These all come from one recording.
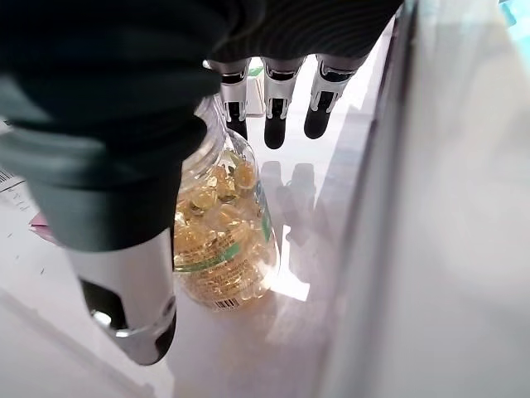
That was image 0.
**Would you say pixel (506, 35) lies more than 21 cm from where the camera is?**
yep

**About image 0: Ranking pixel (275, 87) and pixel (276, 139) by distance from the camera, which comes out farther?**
pixel (276, 139)

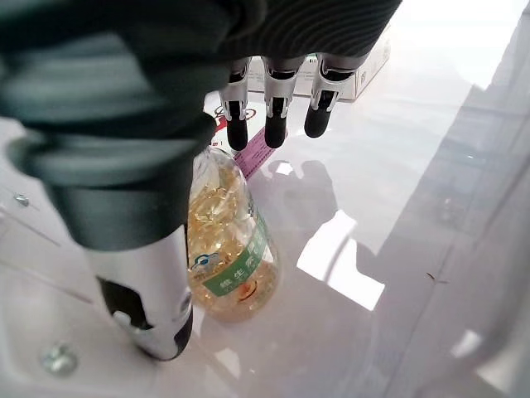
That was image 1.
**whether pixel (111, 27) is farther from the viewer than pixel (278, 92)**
nope

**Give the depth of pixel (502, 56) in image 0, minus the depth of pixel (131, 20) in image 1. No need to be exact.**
25 cm

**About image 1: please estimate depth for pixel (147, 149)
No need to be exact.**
5 cm

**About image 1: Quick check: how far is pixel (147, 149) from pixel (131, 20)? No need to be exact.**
2 cm

